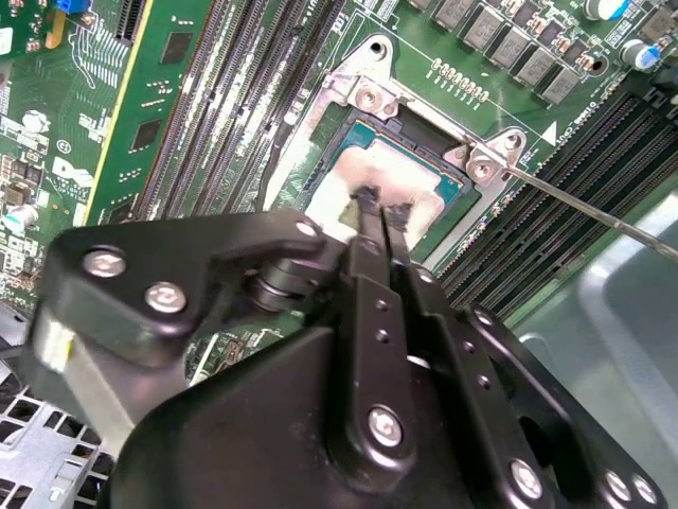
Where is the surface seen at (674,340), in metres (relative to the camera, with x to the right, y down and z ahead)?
(0.108, 0.028, 0.133)

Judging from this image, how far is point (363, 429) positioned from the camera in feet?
0.199

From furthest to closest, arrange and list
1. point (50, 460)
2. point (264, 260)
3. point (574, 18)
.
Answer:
1. point (50, 460)
2. point (574, 18)
3. point (264, 260)

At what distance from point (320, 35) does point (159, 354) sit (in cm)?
10.6

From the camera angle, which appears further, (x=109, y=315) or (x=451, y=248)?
(x=451, y=248)

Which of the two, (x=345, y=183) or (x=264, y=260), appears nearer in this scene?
(x=264, y=260)

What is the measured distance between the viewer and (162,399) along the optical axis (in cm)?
6.6

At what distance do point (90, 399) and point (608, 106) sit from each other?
0.164 m

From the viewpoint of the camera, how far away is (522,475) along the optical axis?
0.064 metres

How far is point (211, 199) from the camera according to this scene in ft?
0.532

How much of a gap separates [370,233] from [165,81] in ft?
0.250

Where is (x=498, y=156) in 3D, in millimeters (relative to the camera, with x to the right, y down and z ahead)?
(55, -33, 144)

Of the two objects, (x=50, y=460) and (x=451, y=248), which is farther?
(x=50, y=460)

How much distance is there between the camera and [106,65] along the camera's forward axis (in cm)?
13.9

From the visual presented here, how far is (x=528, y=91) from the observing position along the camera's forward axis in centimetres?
13.6

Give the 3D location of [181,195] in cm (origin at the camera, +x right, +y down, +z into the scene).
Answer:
(-5.9, -2.2, 16.1)

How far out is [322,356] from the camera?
0.080 m

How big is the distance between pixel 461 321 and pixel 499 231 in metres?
0.067

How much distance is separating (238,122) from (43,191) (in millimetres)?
89

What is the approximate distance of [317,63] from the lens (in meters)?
0.134

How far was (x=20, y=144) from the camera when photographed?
156 millimetres

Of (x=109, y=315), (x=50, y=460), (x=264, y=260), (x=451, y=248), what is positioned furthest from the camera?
(x=50, y=460)

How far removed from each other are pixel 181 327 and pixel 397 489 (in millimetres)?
42
